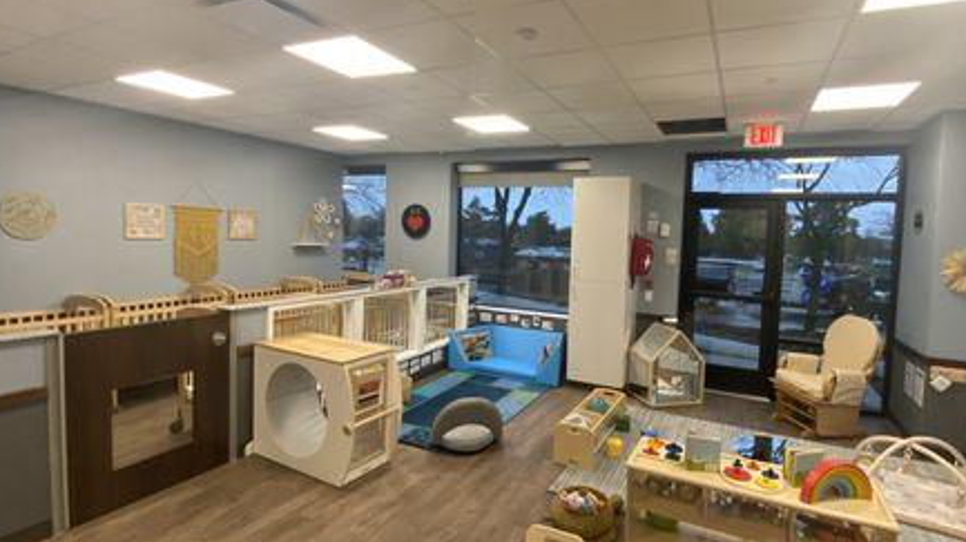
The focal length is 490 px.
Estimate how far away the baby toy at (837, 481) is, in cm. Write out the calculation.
Opposite edges: (800, 488), (872, 484)
True span: about 34.0 cm
Apparent span = sqrt((872 - 800)^2 + (488 - 484)^2) = 72 px
Distance = focal length * true span / apparent span = 490 * 34.0 / 72 = 231.4 cm
